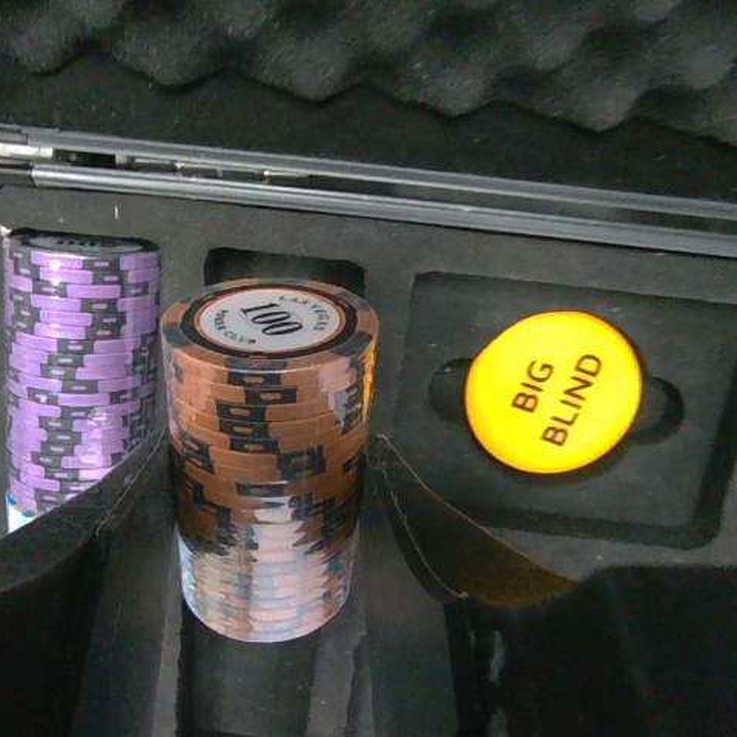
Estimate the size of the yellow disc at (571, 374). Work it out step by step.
Physical span ≈ 4.8 cm
Endpoints: (492, 453), (616, 330)
Span in pixels = √((616 - 492)² + (453 - 330)²) = 175 px
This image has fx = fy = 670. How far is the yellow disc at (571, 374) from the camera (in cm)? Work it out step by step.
Distance = focal length × physical span / span in pixels = 670 × 4.8 / 175 = 18.4 cm
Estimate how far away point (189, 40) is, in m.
0.146
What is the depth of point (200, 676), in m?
0.226
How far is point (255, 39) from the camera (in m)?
0.146
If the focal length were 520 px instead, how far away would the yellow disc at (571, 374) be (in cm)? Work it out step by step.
Distance = focal length × physical span / span in pixels = 520 × 4.8 / 175 = 14.3 cm
